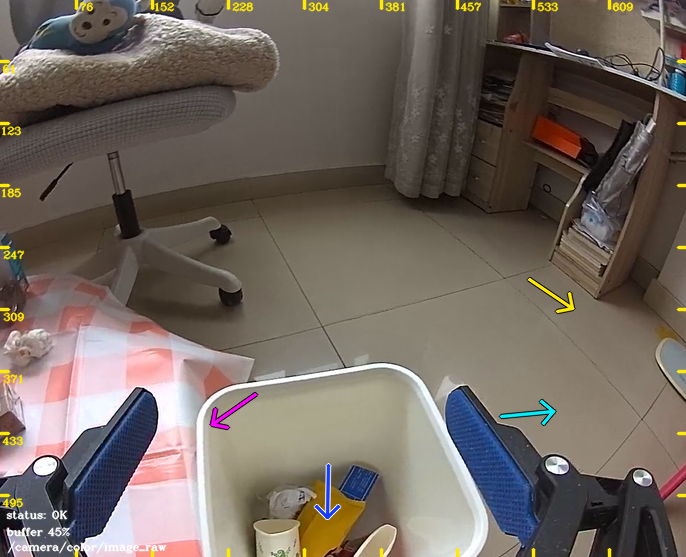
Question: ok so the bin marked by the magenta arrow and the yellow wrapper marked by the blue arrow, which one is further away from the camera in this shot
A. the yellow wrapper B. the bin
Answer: A.

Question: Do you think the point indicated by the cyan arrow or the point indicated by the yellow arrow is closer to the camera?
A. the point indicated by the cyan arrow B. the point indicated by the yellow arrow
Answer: A.

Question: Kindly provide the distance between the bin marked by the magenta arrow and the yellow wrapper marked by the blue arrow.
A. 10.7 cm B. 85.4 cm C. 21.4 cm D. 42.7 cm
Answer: C.

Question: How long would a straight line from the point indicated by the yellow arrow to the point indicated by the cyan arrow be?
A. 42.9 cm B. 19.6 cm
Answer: A.

